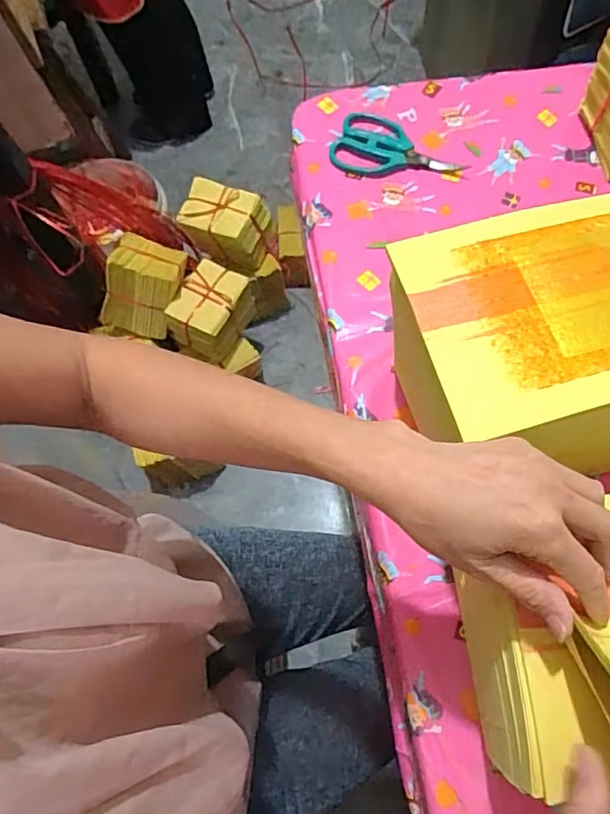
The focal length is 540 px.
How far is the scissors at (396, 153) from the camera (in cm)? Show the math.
Edge pixels: (332, 164), (462, 166)
Actual span across the line of sight ~ 14.5 cm
Span in pixels = sqrt((462 - 332)**2 + (166 - 164)**2) = 130 px
Distance from the camera = focal length * actual span / span in pixels = 540 * 14.5 / 130 = 60.2 cm
